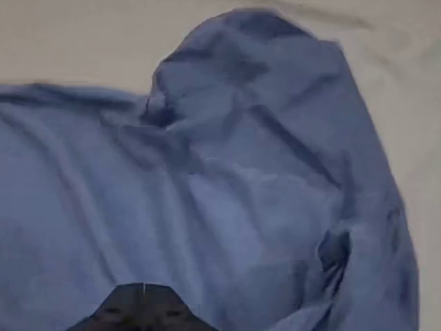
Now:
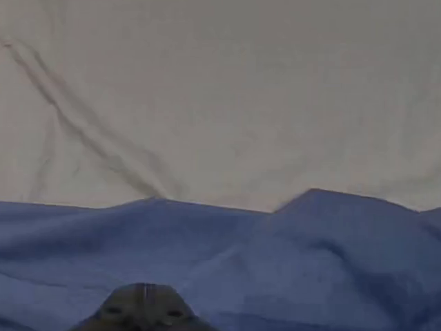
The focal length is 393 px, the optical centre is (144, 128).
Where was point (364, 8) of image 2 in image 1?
[166, 44]
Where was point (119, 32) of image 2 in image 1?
out of view
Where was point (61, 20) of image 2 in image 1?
out of view
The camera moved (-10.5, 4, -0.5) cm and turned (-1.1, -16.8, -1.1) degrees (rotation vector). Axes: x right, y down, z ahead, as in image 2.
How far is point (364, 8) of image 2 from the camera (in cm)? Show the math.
In image 1: (166, 44)
Lens distortion: too large to triangulate
Depth ≈ 37.9 cm
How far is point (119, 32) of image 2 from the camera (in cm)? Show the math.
In image 1: out of view, so can't triangulate
Depth ≈ 52.1 cm
